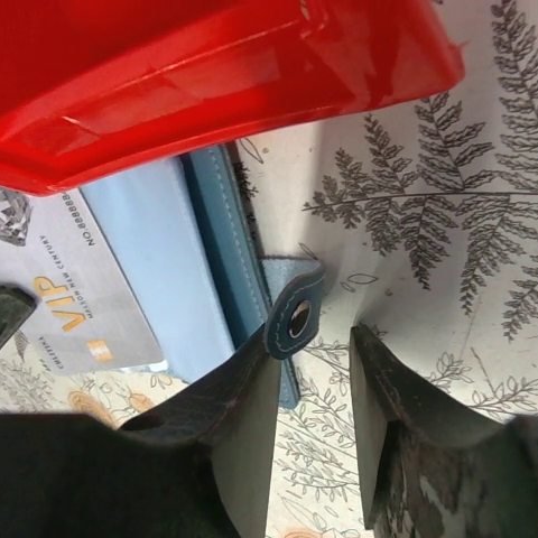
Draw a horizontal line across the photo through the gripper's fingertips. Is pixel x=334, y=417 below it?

yes

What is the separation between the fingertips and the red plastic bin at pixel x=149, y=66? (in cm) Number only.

9.1

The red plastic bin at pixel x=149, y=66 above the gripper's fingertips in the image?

yes

